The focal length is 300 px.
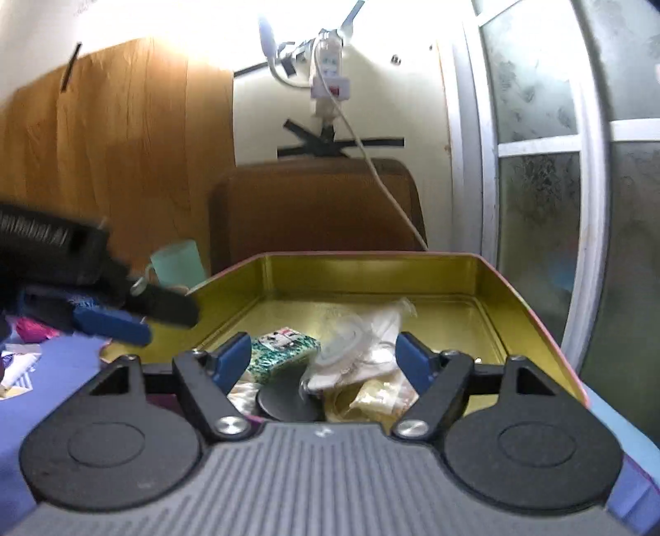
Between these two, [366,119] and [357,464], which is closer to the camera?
[357,464]

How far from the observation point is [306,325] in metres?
0.334

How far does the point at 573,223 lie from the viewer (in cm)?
29.8

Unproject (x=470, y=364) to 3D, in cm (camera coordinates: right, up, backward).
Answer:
(4.4, -3.0, -8.1)

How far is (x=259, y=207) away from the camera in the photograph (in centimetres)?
47.6

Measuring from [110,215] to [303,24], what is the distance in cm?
50.8

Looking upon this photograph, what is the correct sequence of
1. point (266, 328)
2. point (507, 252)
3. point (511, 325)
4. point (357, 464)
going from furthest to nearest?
point (507, 252)
point (266, 328)
point (511, 325)
point (357, 464)

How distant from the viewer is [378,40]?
480 mm

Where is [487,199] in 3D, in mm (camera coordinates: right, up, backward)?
(293, 117, -479)

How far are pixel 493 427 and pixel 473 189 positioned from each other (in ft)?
1.734

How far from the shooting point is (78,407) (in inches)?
1.96

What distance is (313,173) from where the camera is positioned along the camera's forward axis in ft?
1.548

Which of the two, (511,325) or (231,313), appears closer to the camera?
(511,325)

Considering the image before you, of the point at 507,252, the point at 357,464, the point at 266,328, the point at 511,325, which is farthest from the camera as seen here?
the point at 507,252

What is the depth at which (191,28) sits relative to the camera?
0.403m

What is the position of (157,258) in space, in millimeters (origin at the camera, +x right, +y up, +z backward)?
(-245, 11, -415)

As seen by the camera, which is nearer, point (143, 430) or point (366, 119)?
point (143, 430)

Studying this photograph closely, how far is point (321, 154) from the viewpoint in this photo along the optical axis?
1.599 ft

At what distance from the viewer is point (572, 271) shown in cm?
30.7

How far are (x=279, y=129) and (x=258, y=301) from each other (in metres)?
0.289

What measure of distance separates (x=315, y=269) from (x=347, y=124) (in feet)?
0.838

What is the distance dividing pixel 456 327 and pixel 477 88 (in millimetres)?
434
